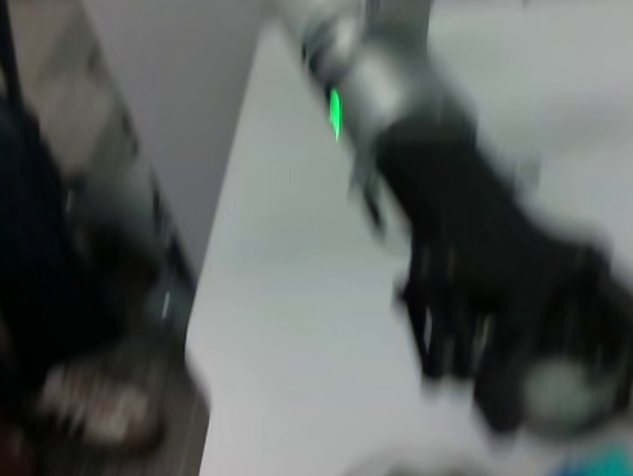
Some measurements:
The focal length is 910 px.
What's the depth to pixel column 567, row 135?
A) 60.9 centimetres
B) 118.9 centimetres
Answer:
A)
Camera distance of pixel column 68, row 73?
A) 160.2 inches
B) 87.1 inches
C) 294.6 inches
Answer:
B)
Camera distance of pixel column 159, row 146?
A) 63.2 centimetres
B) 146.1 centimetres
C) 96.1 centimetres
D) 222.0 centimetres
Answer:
C)
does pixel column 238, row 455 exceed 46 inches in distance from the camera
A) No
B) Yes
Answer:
A)
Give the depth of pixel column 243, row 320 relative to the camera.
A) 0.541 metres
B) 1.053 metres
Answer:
A)
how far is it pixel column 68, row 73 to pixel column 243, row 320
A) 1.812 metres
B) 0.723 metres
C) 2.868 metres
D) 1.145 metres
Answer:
A)
